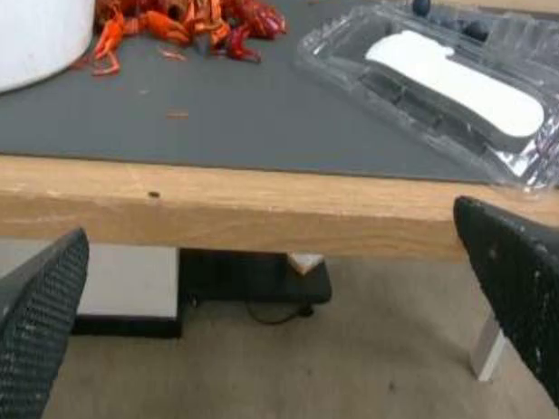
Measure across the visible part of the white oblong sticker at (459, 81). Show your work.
True size ≈ 12.2 cm
Edge pixels: (381, 39), (541, 125)
Size in the image = √((541 - 381)² + (125 - 39)²) = 182 px
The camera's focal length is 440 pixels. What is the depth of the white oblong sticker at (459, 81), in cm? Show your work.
Distance = focal length · true size / size in the image = 440 · 12.2 / 182 = 29.5 cm
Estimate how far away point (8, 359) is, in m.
0.080
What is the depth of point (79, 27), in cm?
31.7
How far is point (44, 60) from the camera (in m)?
0.294
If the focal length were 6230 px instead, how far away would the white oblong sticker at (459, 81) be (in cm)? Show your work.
Distance = focal length · true size / size in the image = 6230 · 12.2 / 182 = 417.6 cm
